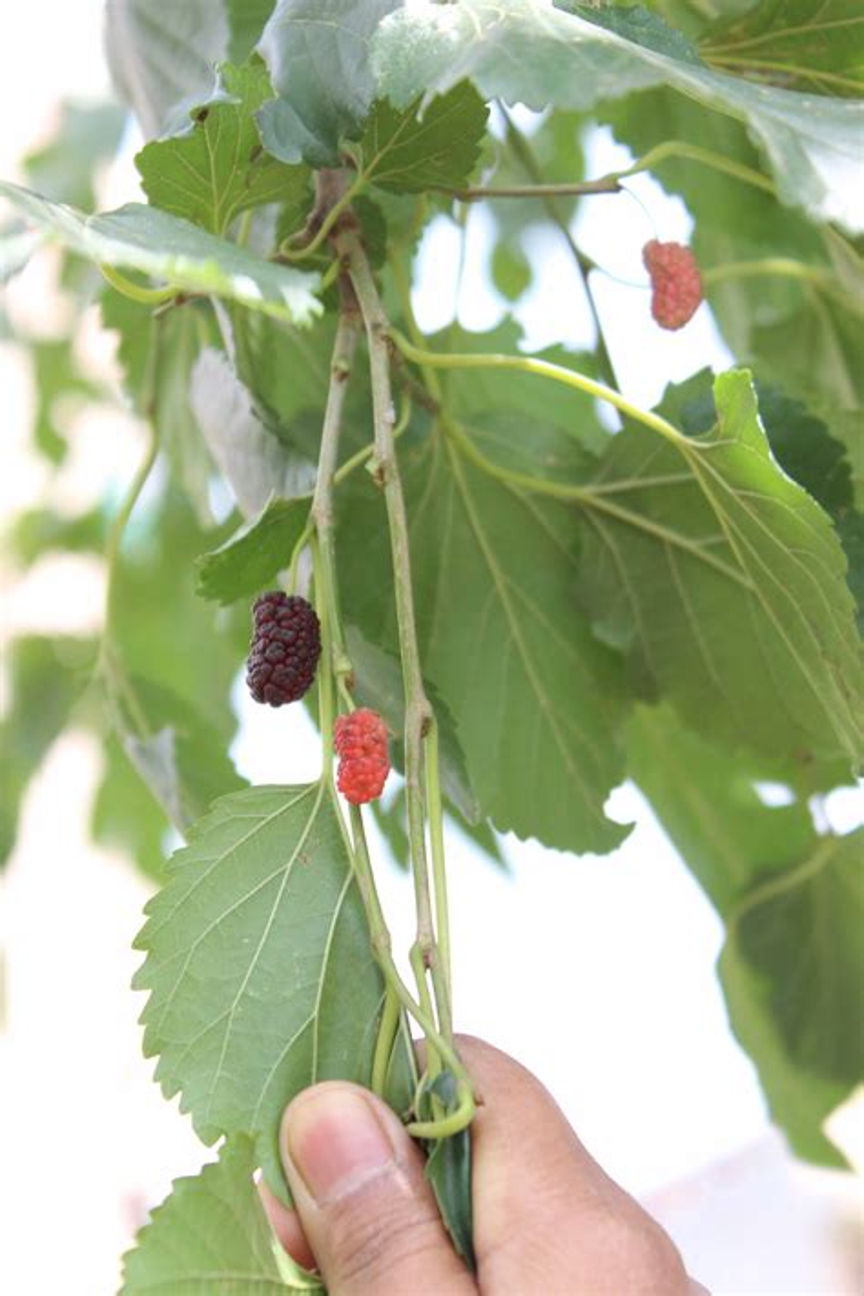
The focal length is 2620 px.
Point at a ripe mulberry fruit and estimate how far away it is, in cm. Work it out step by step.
Location: (283, 648)
Opposite edges: (277, 706), (287, 595)
Apparent size = sqrt((287 - 277)^2 + (706 - 595)^2) = 111 px
True size: about 1.8 cm
Distance from the camera = focal length * true size / apparent size = 2620 * 1.8 / 111 = 42.5 cm
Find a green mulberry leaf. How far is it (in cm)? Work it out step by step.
Location: (502, 640)
Opposite edges: (411, 451), (600, 848)
Apparent size = sqrt((600 - 411)^2 + (848 - 451)^2) = 440 px
True size: about 8.8 cm
Distance from the camera = focal length * true size / apparent size = 2620 * 8.8 / 440 = 52.4 cm
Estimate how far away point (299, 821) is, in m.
0.435
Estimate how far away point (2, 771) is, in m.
0.615
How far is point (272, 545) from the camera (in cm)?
44.5
